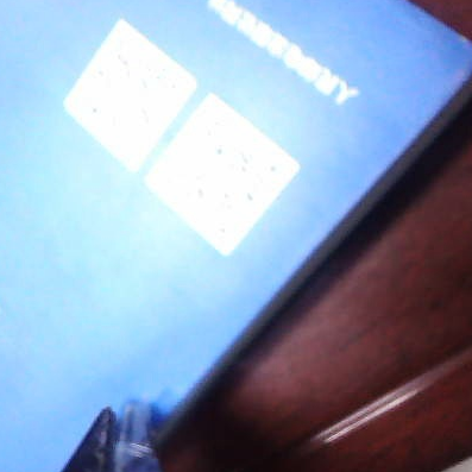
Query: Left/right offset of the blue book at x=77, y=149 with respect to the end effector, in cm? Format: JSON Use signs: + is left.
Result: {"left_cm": 1.2}
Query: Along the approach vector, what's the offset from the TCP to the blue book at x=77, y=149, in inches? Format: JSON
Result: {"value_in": 1.9}
